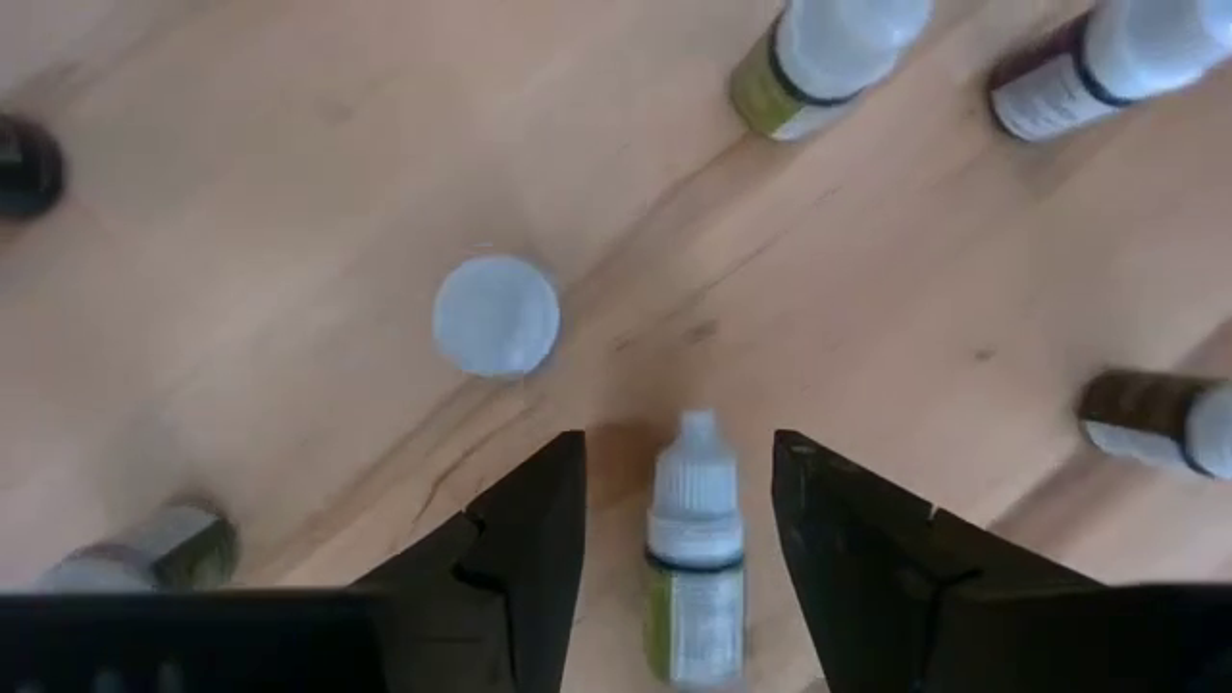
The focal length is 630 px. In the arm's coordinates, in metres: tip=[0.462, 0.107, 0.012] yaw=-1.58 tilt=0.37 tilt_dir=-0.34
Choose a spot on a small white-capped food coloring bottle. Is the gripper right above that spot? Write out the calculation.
Small white-capped food coloring bottle: pixel (690, 549)
Where the gripper would land: (683, 452)
Gap right in the picture ≈ 0.001 m
Gap up in the picture ≈ -0.017 m
Picture right, in the arm's axes = (cos(yaw), sin(yaw)) = (cos(-1.58), sin(-1.58)) = (-0.009, -1.000)
Picture up, in the arm's axes = (-sin(yaw), cos(yaw)) = (1.000, -0.009)
Move = gap right × picture right + gap up × picture up = 0.001 × (-0.009, -1.000) + (-0.017) × (1.000, -0.009) = (-0.017, -0.001) m
New position = tip + move = (0.462, 0.107) + (-0.017, -0.001) = (0.445, 0.106) m
Length of the move = √((-0.017)² + (-0.001)²) = 0.017 m
Lined up (within 0.02 m)? 0.017 < 0.02, so yes
